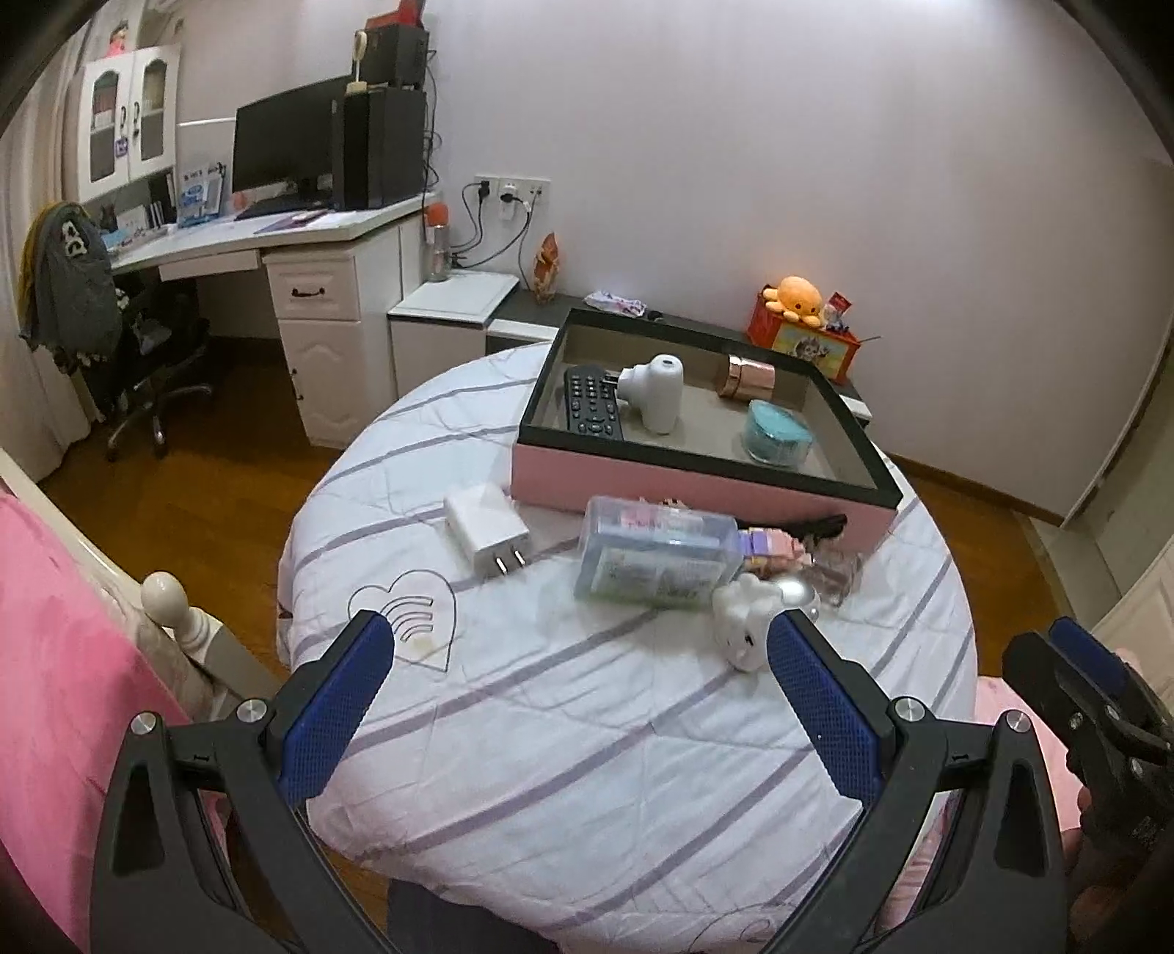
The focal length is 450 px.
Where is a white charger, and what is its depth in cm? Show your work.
Location: (486, 525)
Edge pixels: (466, 489), (511, 569)
Size in the image = √((511 - 466)² + (569 - 489)²) = 92 px
Physical size ≈ 6.0 cm
Distance = focal length × physical size / size in the image = 450 × 6.0 / 92 = 29.3 cm
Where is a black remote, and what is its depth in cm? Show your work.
Location: (593, 412)
Edge pixels: (565, 406), (616, 401)
Size in the image = √((616 - 565)² + (406 - 401)²) = 51 px
Physical size ≈ 4.4 cm
Distance = focal length × physical size / size in the image = 450 × 4.4 / 51 = 38.8 cm
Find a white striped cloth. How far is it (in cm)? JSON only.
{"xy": [572, 770], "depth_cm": 19.0}
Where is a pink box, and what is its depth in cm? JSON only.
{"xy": [698, 465], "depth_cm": 27.5}
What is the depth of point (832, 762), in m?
0.068
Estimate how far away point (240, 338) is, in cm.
169.2
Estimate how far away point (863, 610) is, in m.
0.277
